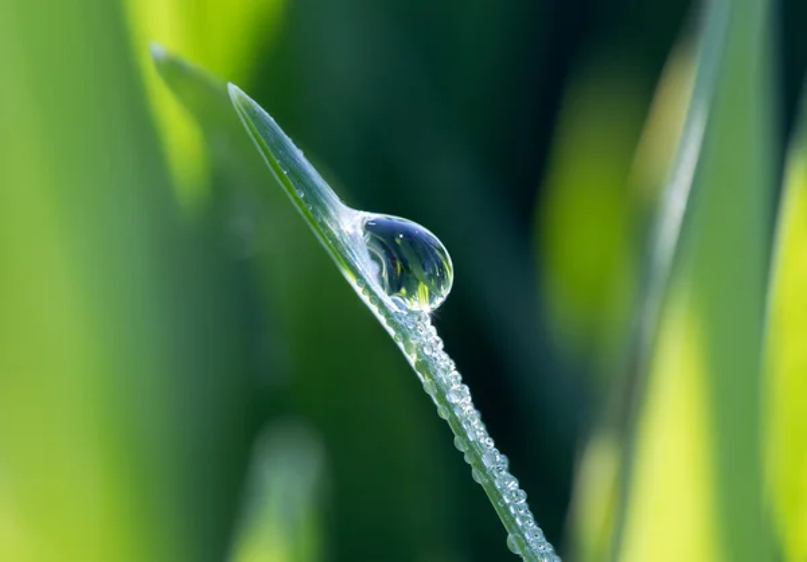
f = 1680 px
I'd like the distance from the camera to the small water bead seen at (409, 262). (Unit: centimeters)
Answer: 4.4 centimeters
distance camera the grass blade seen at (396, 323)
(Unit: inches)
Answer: 1.6 inches
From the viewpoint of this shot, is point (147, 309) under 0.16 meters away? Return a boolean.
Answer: true
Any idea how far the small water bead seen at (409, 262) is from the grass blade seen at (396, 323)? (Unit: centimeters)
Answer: 0.4 centimeters
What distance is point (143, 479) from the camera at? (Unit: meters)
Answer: 0.066 meters
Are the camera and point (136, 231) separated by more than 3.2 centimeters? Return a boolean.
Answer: true
